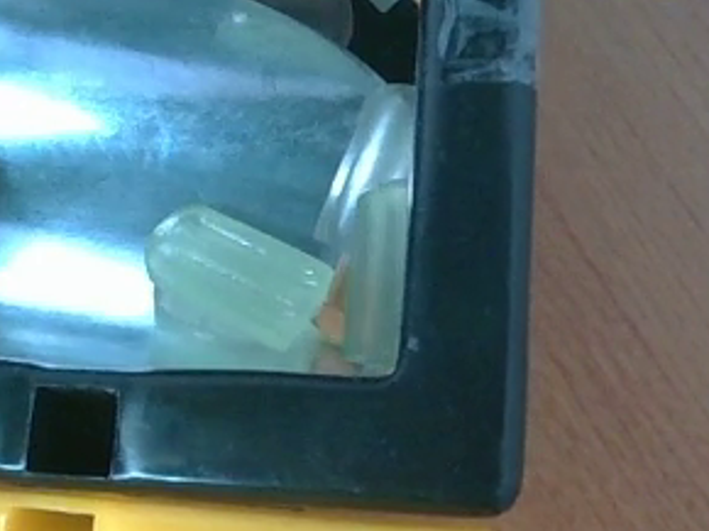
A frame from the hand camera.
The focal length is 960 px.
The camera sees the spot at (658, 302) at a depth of 5.9in.
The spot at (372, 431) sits 2.8in from the camera.
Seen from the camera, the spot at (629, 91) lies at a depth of 6.2in.
